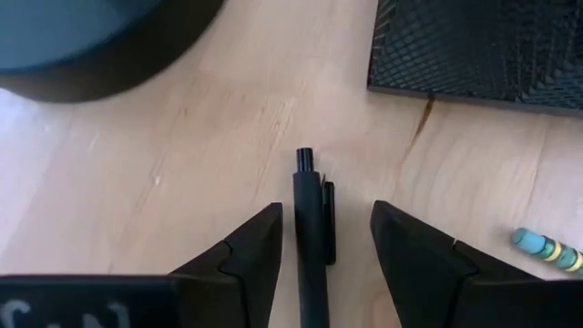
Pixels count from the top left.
- Estimate the sideways and vertical offset of the green pencil at (548, 252) from the gripper's line of sight. Round it.
- Right: 7 cm, then down: 0 cm
